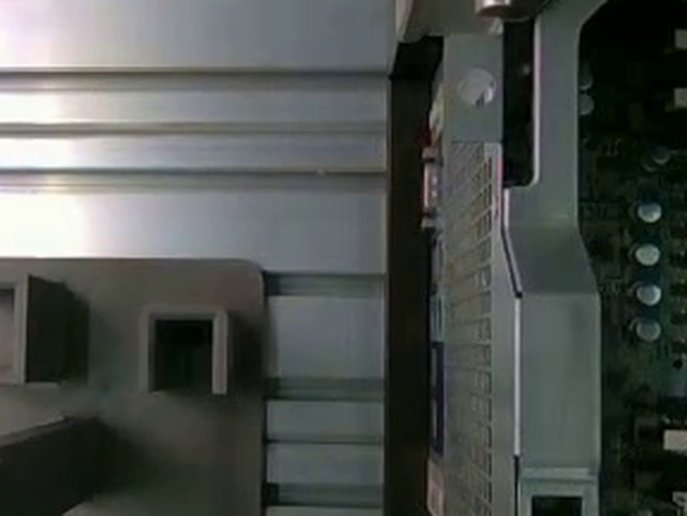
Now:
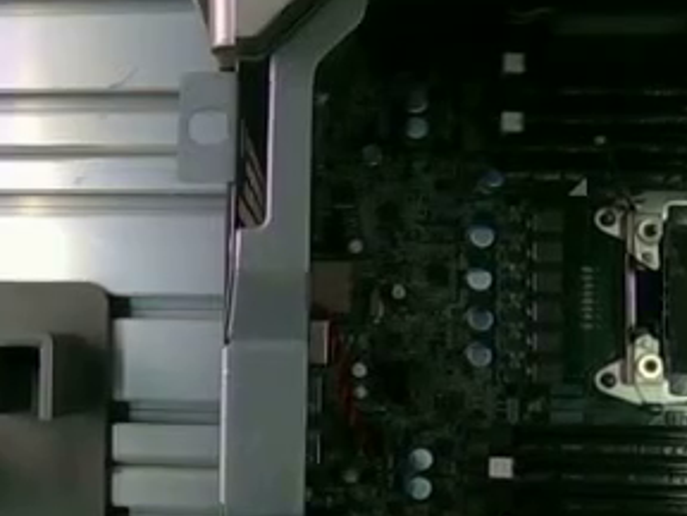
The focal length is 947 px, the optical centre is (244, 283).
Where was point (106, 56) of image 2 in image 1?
[255, 35]
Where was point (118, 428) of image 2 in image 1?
[271, 405]
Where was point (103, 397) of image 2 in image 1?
[260, 374]
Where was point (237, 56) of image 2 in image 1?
[504, 17]
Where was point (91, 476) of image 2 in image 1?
[248, 453]
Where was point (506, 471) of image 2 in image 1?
[681, 444]
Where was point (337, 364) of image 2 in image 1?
hidden
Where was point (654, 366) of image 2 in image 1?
out of view
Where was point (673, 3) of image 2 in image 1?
out of view
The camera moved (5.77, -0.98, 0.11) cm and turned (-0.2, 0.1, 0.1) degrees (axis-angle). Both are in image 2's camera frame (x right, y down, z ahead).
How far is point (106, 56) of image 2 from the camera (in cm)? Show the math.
In image 1: (255, 35)
Lens distortion: small
Without the rotation = (255, 35) rotated by (0.2, -0.1, -0.1) degrees = (253, 31)
Shift in x = 253 - 106 = 147 px
Pixels from centre = 253 - 244 = 9 px
Depth = (focal length × move right - pixels from centre × move ahead) / shift = (947 × 5.77 - 9 × 0.11) / 147 = (5464.19 - 0.99) / 147 = 5463.2 / 147 = 37.2 cm
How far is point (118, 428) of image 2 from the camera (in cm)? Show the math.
In image 1: (271, 405)
Lens distortion: small
Without the rotation = (271, 405) rotated by (0.2, -0.1, -0.1) degrees = (270, 402)
Shift in x = 270 - 118 = 152 px
Pixels from centre = 270 - 244 = 26 px
Depth = (focal length × move right - pixels from centre × move ahead) / shift = (947 × 5.77 - 26 × 0.11) / 152 = (5464.19 - 2.86) / 152 = 5461.33 / 152 = 35.9 cm
